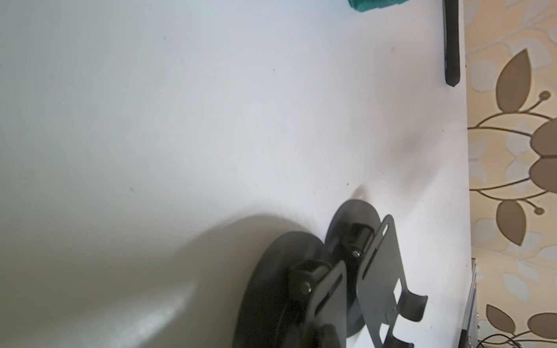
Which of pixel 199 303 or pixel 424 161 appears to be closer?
pixel 199 303

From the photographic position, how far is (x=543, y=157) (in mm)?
487

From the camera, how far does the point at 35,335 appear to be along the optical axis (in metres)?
0.066

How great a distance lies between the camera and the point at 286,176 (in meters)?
0.119

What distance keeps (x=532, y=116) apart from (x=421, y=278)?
18.48 inches

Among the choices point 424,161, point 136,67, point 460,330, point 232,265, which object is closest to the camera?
point 136,67

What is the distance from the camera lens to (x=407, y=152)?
0.776ft

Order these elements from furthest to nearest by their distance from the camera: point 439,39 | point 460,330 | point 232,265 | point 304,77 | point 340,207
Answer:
point 460,330, point 439,39, point 340,207, point 304,77, point 232,265

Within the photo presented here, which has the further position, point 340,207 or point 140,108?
point 340,207

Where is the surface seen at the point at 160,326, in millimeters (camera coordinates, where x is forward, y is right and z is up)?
(85, -36, -44)

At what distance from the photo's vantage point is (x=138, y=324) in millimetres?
80

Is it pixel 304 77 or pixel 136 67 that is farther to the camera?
pixel 304 77

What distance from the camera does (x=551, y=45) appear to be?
0.441 meters

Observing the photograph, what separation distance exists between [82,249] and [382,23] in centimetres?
21.5

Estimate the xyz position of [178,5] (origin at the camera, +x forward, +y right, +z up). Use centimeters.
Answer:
(8.6, -2.9, 4.7)

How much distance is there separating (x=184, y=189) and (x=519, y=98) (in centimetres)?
67.7

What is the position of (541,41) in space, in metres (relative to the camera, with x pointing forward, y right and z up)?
(0.448, 0.493, 0.234)

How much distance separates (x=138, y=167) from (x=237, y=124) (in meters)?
0.036

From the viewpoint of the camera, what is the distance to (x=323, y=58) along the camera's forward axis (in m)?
0.140

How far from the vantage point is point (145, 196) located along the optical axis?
0.079 metres

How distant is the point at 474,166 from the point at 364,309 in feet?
2.012

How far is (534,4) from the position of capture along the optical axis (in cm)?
44.3

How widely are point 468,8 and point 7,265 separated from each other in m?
0.713
